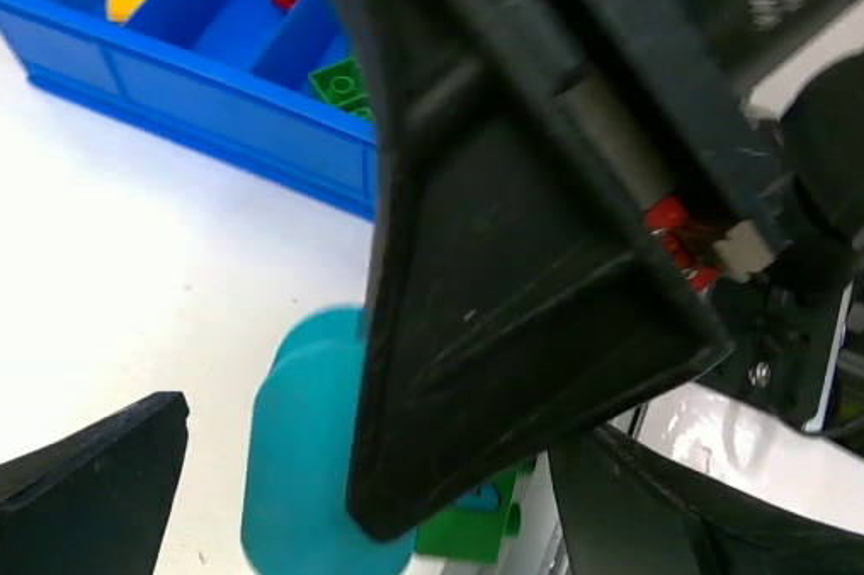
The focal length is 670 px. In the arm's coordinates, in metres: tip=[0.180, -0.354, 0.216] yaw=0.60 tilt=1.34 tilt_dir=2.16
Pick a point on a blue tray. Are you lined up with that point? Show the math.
Blue tray: at (210, 67)
Spot straight below the gripper: (362, 415)
Error right in the picture: about -0.084 m
Error up in the picture: about 0.222 m
Picture right, in the arm's axes = (cos(yaw), sin(yaw)) = (cos(0.60), sin(0.60)) = (0.825, 0.565)
Picture up, in the arm's axes = (-sin(yaw), cos(yaw)) = (-0.565, 0.825)
Move = error right * picture right + error up * picture up = -0.084 * (0.825, 0.565) + 0.222 * (-0.565, 0.825) = (-0.195, 0.136) m
New position = tip + move = (0.180, -0.354) + (-0.195, 0.136) = (-0.015, -0.218) m
Distance to move = sqrt((-0.195)^2 + 0.136^2) = 0.238 m
Lined up (within 0.02 m)? 0.238 >= 0.02, so no
